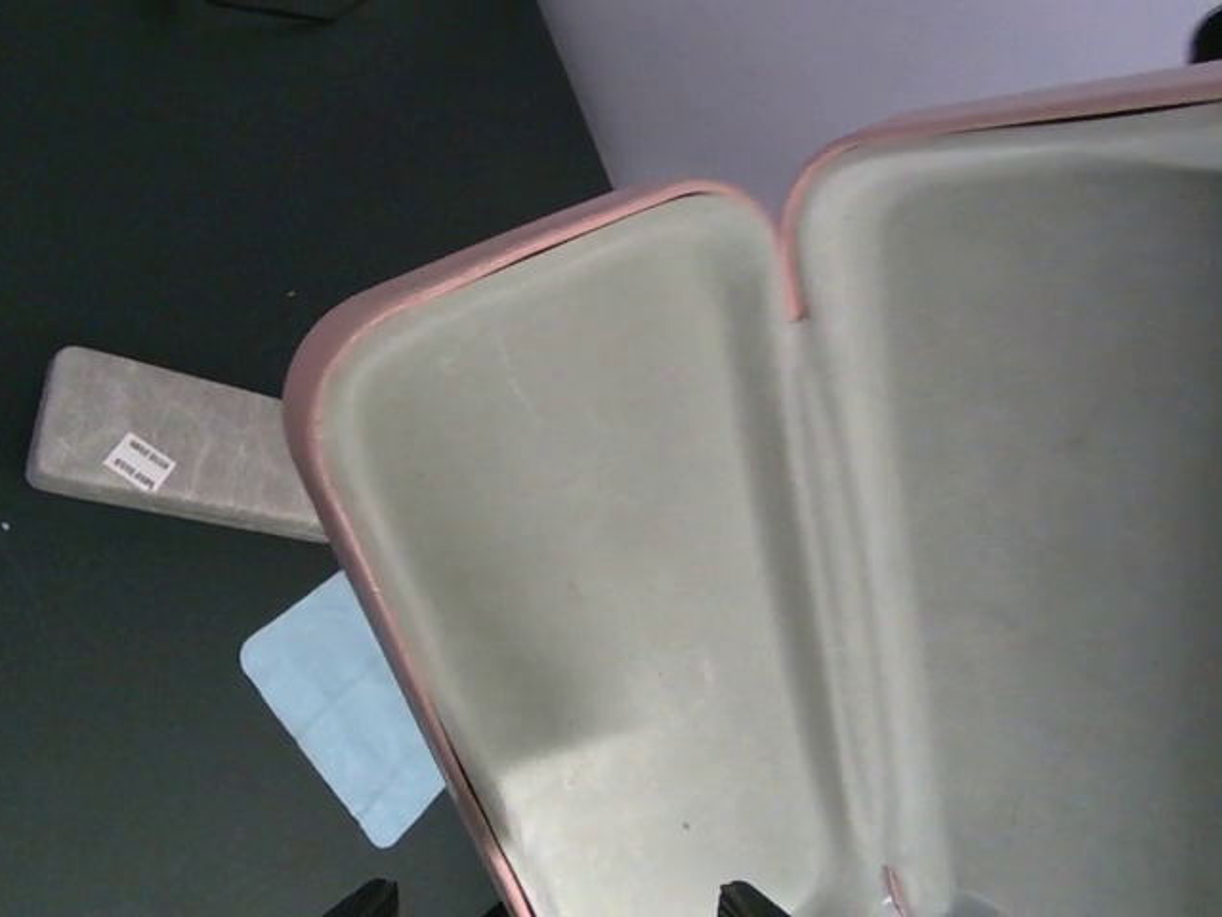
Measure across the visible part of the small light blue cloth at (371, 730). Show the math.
Actual size ≈ 13.8 cm
Endpoints: (286, 612), (426, 807)
Size in the image = sqrt((426 - 286)^2 + (807 - 612)^2) = 240 px
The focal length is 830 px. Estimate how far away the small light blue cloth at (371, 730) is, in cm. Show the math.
Depth = focal length * actual size / size in the image = 830 * 13.8 / 240 = 47.7 cm
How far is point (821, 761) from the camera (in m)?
0.16
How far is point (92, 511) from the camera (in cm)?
40.2
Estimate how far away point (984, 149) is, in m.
0.09
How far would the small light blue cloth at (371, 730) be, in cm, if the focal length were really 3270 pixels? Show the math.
Depth = focal length * actual size / size in the image = 3270 * 13.8 / 240 = 188.0 cm
